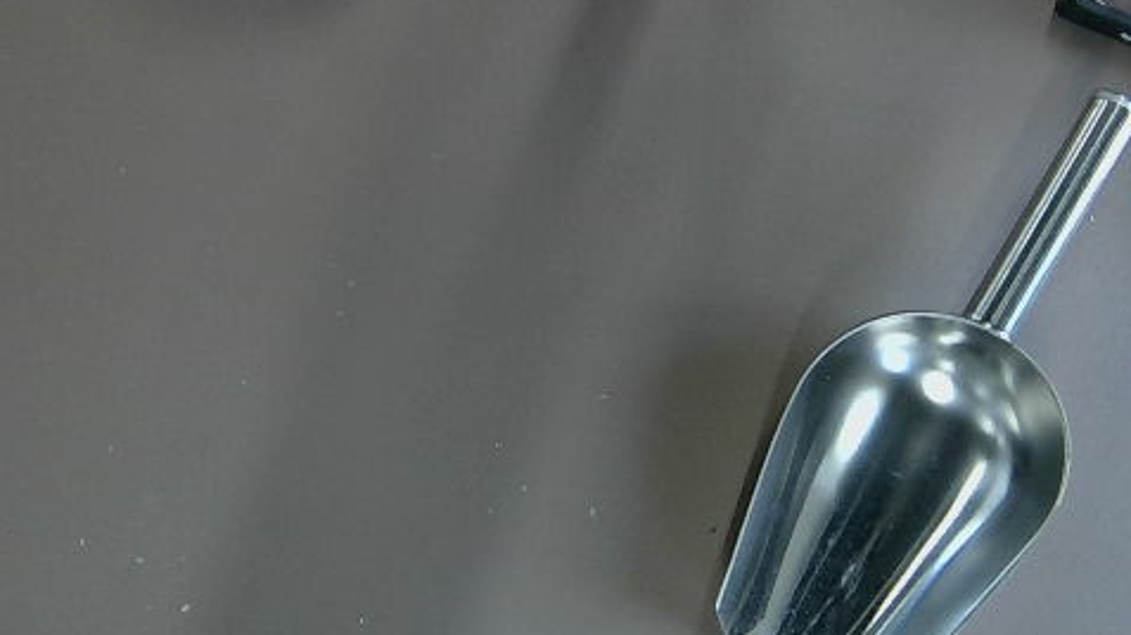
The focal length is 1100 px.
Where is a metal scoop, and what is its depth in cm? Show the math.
Position in the image: (916, 465)
Opposite edges: (866, 325), (1065, 471)
Apparent size = √((1065 − 866)² + (471 − 325)²) = 247 px
Physical size ≈ 8.2 cm
Distance = focal length × physical size / apparent size = 1100 × 8.2 / 247 = 36.5 cm
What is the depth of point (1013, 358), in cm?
37.7
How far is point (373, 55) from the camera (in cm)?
43.3
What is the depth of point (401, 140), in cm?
42.8
